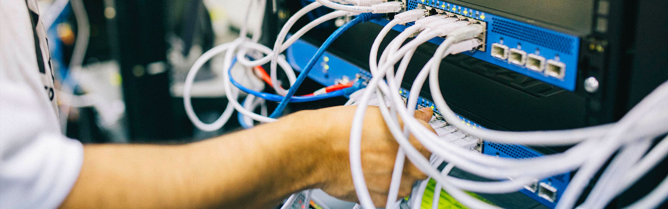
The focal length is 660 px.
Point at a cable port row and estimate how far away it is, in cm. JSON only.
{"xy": [529, 60], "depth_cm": 53.6}
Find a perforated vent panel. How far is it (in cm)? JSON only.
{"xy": [533, 35], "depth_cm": 52.8}
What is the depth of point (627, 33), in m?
0.47
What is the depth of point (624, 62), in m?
0.48
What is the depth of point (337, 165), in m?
0.58
